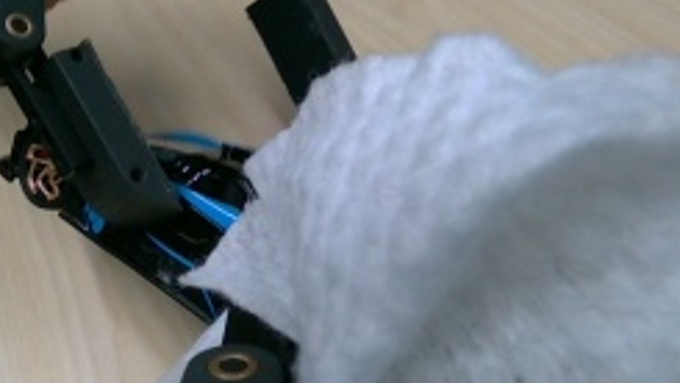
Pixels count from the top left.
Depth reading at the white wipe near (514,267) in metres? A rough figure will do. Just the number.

0.06

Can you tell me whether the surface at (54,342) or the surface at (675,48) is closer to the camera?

surface at (54,342)

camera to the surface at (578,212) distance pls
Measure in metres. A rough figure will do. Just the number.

0.06

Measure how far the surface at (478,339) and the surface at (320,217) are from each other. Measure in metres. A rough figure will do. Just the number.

0.02

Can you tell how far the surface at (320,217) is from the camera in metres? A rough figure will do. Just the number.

0.07

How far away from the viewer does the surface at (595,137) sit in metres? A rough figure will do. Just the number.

0.06

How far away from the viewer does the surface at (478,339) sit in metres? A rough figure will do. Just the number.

0.06

